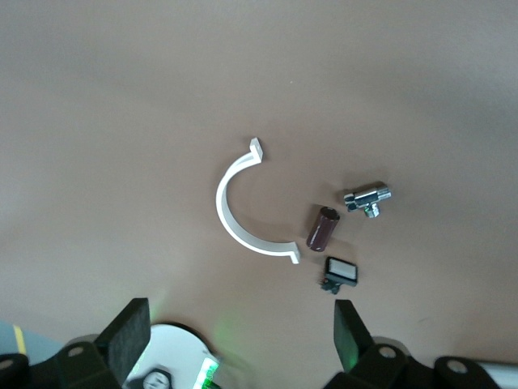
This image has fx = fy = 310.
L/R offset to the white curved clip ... Right by 0.7 inches.
